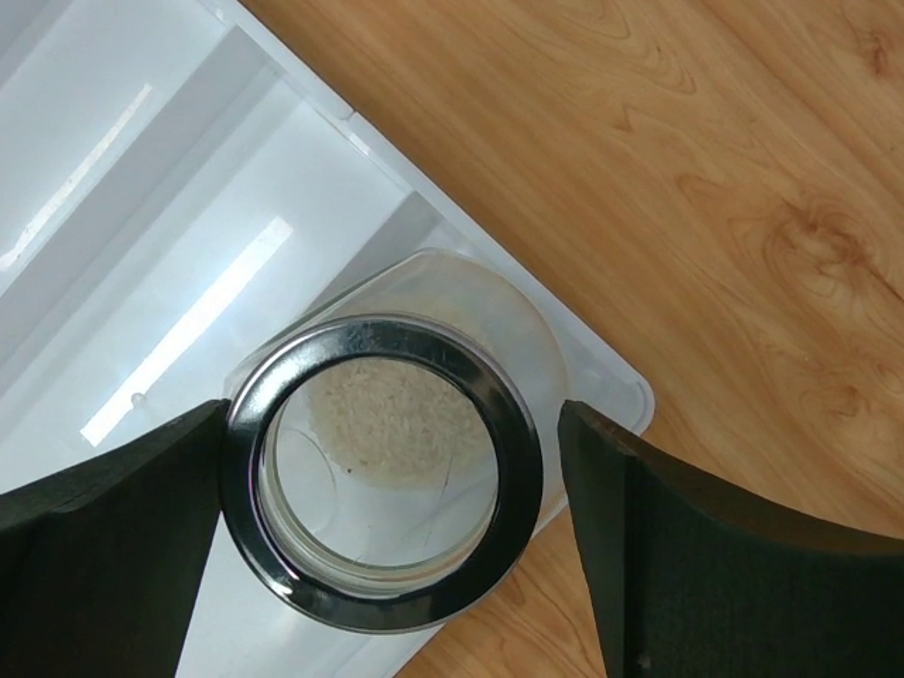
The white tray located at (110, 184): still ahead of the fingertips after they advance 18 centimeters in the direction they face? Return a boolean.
false
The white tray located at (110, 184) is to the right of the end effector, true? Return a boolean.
false
